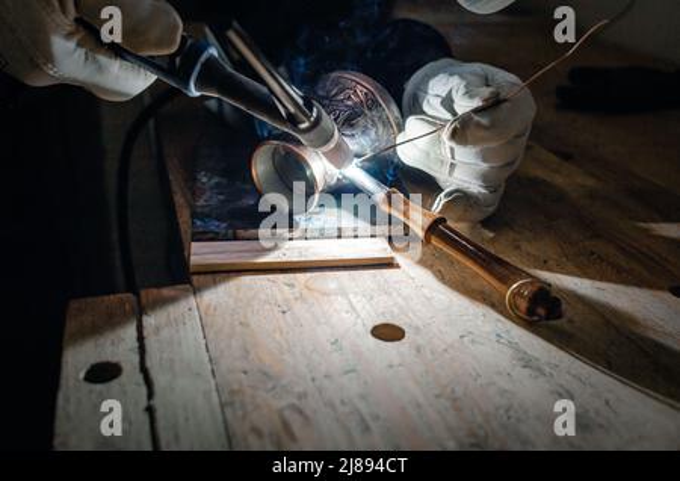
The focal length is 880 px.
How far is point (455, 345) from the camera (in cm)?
58.1
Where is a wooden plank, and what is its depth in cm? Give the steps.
Position in the image: (289, 254)
Edges: (192, 257), (392, 251)
Apparent span = sqrt((392 - 192)**2 + (257 - 251)**2) = 200 px
Actual span ~ 15.0 cm
Depth = focal length * actual span / apparent span = 880 * 15.0 / 200 = 66.0 cm
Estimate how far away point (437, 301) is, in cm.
62.6
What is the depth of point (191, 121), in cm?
94.9
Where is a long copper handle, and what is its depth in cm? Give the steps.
Position in the image: (478, 259)
Edges: (380, 194), (561, 316)
Apparent span = sqrt((561 - 380)**2 + (316 - 194)**2) = 218 px
Actual span ~ 15.2 cm
Depth = focal length * actual span / apparent span = 880 * 15.2 / 218 = 61.4 cm
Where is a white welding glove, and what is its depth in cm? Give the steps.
Position in the image: (473, 136)
Edges: (457, 61), (473, 221)
Apparent span = sqrt((473 - 457)**2 + (221 - 61)**2) = 161 px
Actual span ~ 13.3 cm
Depth = focal length * actual span / apparent span = 880 * 13.3 / 161 = 72.7 cm
